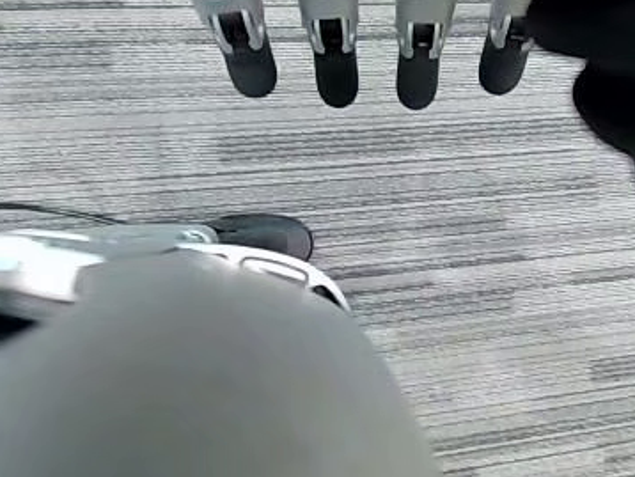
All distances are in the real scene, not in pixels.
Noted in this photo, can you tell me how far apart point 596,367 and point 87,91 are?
621 millimetres

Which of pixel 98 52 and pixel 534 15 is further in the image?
pixel 98 52

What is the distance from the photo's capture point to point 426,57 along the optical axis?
176mm

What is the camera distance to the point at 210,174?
0.59 m

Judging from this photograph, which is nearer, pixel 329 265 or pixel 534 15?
pixel 534 15

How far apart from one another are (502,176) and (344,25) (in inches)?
18.26

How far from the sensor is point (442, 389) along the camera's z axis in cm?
61.4

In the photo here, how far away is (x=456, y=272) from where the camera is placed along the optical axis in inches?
23.55

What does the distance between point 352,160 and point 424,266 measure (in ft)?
0.46

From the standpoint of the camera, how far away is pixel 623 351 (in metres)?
0.61

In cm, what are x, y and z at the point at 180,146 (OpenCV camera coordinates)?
(-13.5, -9.3, 58.8)

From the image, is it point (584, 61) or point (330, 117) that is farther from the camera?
point (330, 117)

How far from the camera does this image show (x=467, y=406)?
2.021 feet

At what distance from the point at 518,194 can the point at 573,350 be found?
19.5 cm

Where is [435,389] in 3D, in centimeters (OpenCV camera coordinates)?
(13.2, 16.9, 61.3)

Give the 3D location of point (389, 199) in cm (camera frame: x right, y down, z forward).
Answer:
(7.7, -4.2, 59.0)

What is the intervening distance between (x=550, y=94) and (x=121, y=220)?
46.9 centimetres

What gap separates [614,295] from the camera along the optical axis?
600 mm

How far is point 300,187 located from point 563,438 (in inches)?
16.58

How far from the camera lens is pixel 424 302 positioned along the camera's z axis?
60.2 centimetres

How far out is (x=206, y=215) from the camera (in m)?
0.59
